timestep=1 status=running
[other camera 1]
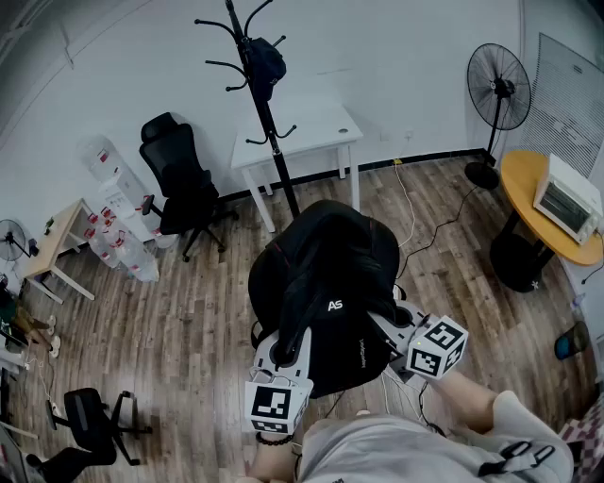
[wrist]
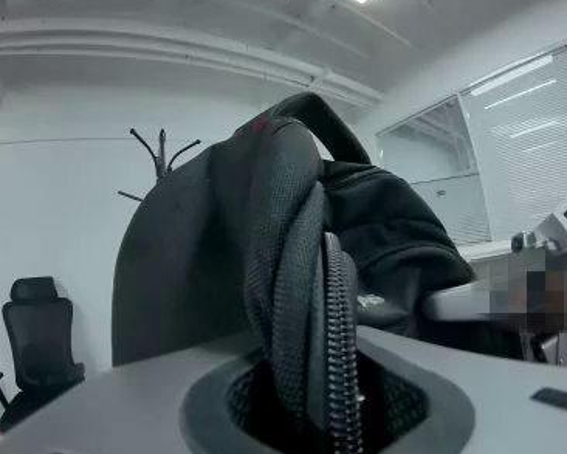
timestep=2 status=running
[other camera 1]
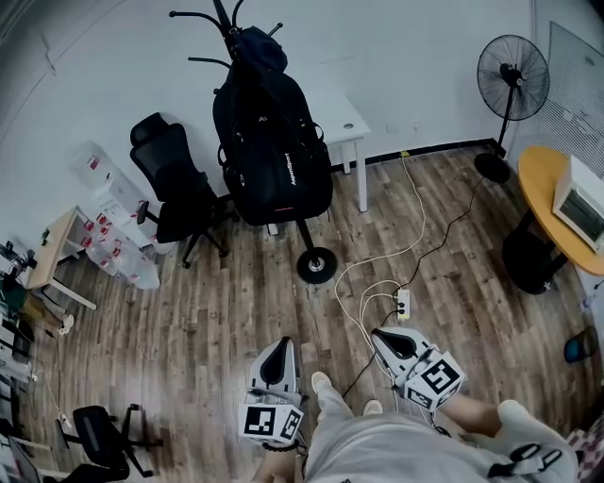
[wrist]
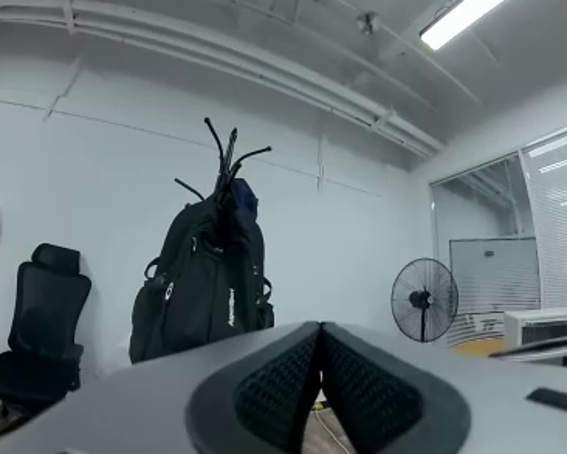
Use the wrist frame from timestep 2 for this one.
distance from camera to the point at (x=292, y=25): 1.62 metres.
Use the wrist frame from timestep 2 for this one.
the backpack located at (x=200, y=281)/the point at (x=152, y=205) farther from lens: The point at (x=152, y=205).
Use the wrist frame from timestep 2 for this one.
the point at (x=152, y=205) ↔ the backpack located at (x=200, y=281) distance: 1.32 metres.
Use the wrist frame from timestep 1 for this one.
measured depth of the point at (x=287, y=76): 1.90 metres.
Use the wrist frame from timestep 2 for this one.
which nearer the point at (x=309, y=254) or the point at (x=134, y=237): The point at (x=134, y=237).
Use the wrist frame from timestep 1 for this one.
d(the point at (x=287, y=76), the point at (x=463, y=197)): 2.08 metres.
